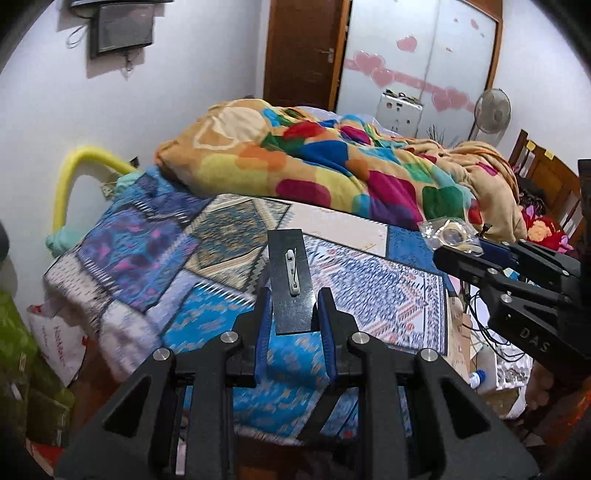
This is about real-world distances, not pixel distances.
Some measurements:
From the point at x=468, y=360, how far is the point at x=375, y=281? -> 296 mm
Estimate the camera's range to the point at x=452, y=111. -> 1563 mm
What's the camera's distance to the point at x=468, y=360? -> 324 mm
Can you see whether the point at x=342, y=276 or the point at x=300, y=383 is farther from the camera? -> the point at x=342, y=276
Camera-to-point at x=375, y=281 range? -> 374 mm
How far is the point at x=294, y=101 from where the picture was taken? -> 2432 mm
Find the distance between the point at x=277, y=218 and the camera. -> 472 mm
